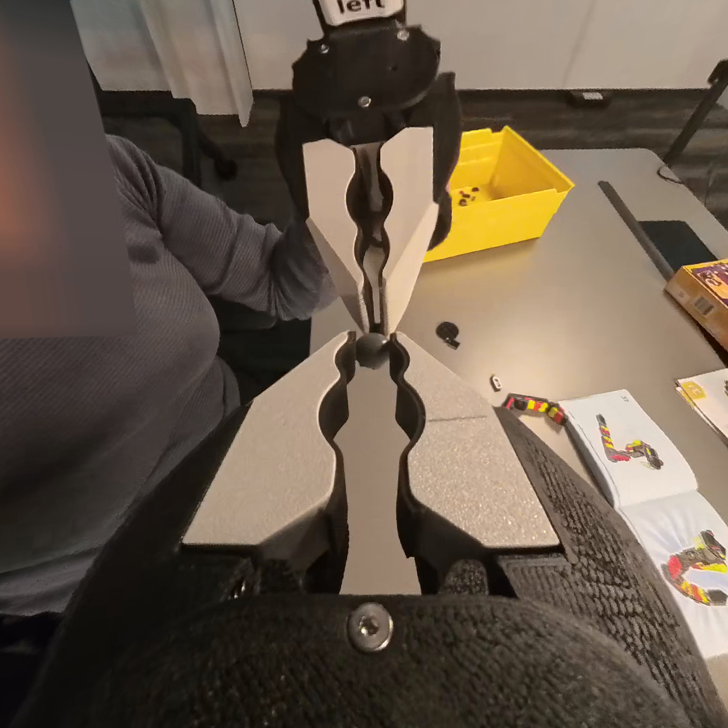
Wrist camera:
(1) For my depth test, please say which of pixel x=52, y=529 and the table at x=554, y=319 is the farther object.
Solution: The farther one is the table at x=554, y=319.
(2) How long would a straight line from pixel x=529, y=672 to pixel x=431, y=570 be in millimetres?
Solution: Somewhere around 364 mm.
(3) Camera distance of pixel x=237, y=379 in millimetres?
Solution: Its depth is about 559 mm.
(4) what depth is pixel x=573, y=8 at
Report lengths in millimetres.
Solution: It's about 2317 mm away.
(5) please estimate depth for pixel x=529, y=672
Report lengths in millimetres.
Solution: Somewhere near 45 mm.
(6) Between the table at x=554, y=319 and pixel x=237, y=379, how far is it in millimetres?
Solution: Roughly 484 mm in a straight line.
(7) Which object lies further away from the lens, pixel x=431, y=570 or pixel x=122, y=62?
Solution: Pixel x=122, y=62 lies farther out.
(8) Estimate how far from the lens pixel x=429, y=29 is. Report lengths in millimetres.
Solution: I'd estimate 2372 mm.
